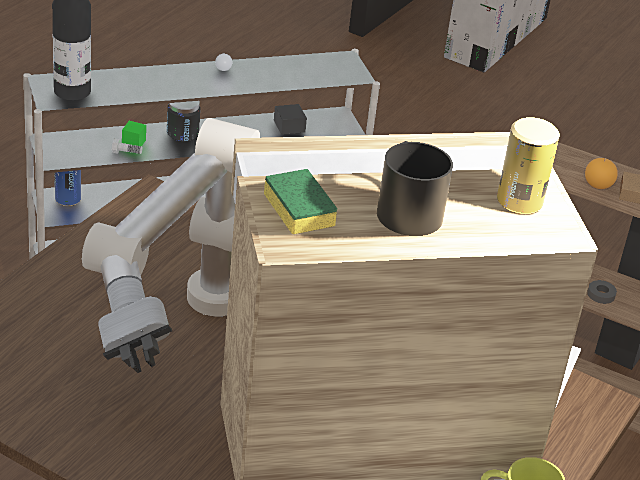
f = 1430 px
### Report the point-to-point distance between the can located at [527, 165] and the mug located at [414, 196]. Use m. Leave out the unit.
0.17

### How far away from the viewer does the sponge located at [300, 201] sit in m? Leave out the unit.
1.90

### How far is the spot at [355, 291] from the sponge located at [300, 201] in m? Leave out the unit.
0.14

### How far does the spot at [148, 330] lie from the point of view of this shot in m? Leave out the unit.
2.16

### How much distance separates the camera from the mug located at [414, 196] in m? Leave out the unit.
1.88

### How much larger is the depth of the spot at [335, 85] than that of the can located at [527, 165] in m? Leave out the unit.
1.64

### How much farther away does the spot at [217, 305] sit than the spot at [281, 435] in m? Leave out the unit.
0.37

